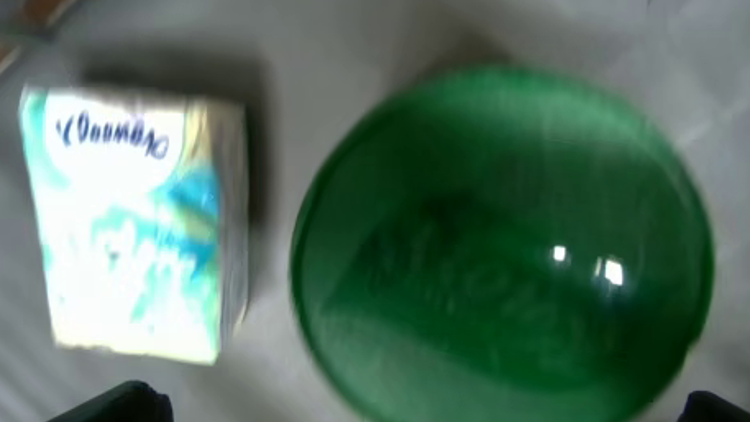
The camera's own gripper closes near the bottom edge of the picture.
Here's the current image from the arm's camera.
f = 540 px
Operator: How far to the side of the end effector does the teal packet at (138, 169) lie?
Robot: 7.2cm to the left
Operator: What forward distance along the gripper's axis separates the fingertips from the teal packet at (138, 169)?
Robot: 5.8cm
